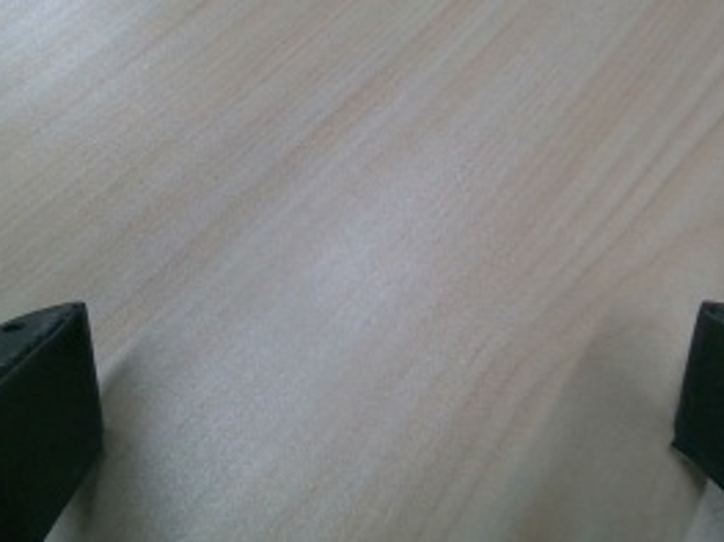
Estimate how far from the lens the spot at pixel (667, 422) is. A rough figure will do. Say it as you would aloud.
Ten centimetres.

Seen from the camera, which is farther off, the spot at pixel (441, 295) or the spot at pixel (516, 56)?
The spot at pixel (516, 56).

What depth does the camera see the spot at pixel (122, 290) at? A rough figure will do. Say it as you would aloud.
Eleven centimetres.

